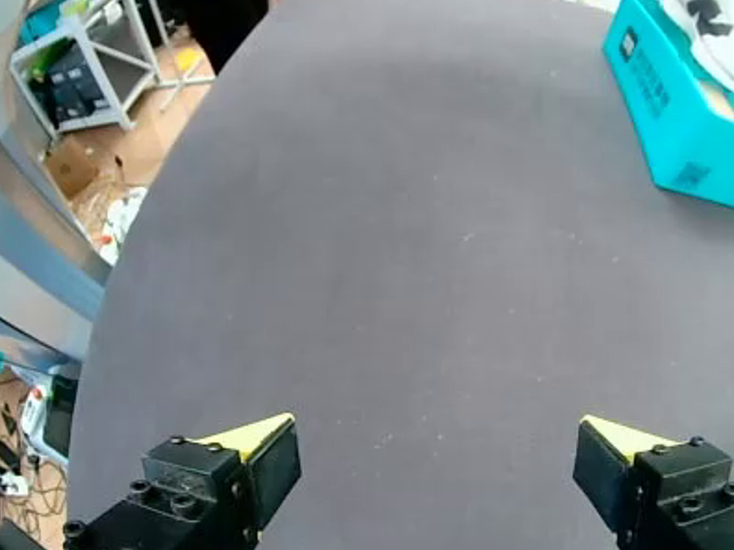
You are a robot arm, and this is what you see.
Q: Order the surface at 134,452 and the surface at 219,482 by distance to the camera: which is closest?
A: The surface at 219,482.
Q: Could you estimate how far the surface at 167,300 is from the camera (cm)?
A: 36.9 cm.
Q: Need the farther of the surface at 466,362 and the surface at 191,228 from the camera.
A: The surface at 191,228.
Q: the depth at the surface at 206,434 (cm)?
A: 30.7 cm.
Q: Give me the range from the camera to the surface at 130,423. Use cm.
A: 31.4 cm.
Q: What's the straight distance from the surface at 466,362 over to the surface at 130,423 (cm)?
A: 32.9 cm.
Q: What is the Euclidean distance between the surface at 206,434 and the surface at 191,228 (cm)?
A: 22.0 cm.
